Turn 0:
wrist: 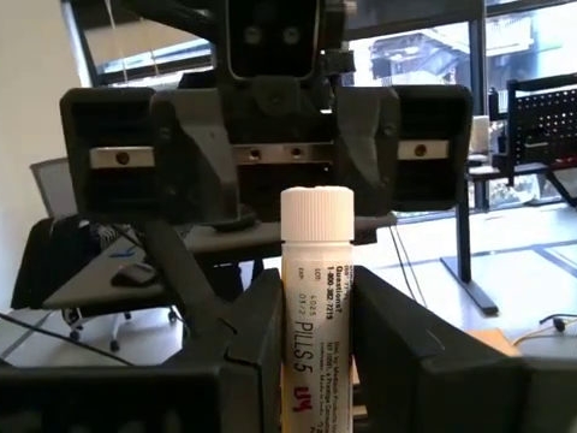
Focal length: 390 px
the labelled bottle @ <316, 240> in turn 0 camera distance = 0.1 meters.
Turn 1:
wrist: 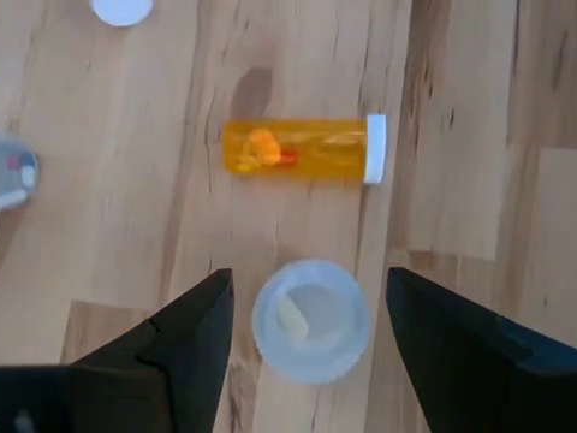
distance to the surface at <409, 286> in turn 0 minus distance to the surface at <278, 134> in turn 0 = 2.4 meters.
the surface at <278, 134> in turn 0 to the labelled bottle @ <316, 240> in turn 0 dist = 0.1 meters.
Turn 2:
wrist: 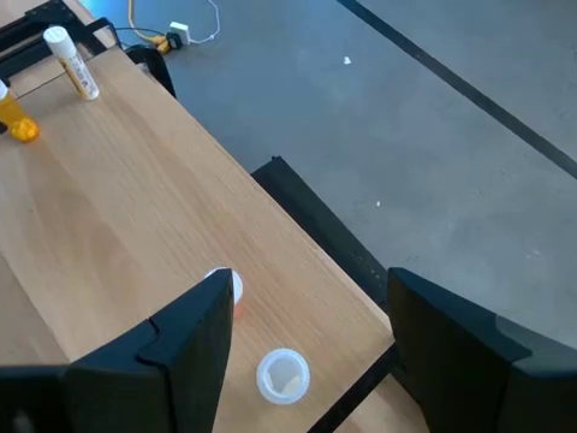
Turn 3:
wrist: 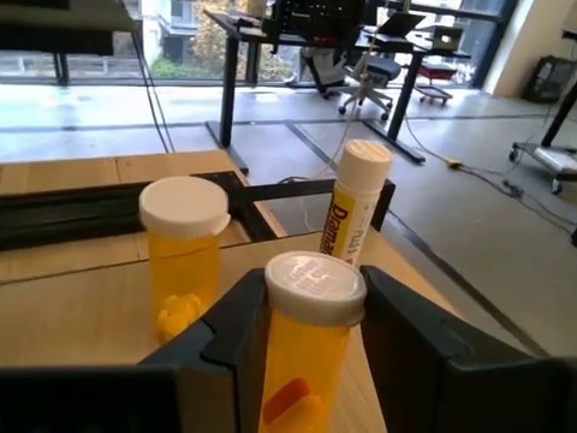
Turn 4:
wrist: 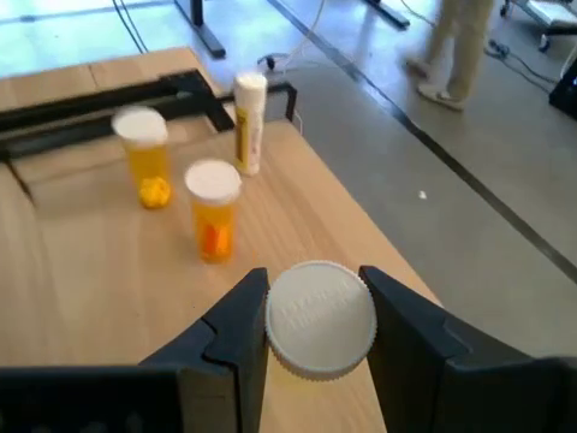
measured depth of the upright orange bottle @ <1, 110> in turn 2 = 0.3 meters.
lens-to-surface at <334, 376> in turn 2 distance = 0.3 meters.
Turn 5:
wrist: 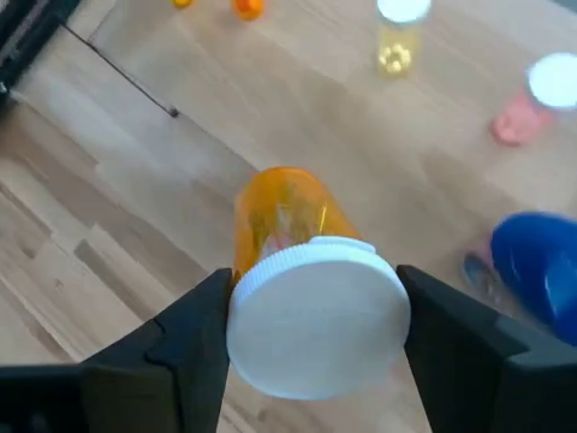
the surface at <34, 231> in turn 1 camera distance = 0.2 meters.
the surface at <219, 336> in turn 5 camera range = 0.1 meters.
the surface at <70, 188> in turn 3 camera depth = 0.5 meters.
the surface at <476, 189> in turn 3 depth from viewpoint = 2.6 meters.
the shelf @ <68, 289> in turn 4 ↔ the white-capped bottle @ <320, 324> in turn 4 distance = 0.2 meters.
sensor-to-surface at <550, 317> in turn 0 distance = 2.1 meters.
